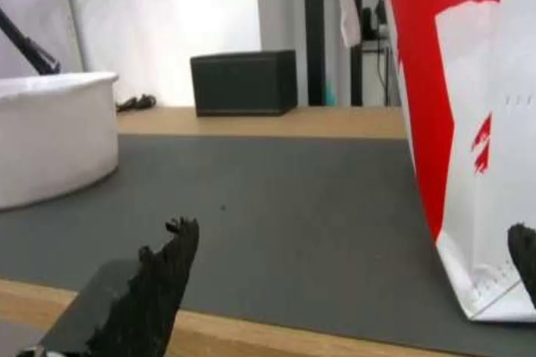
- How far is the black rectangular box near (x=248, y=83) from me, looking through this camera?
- Approximately 77.8 cm.
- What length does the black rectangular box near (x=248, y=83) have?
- About 22.6 cm.
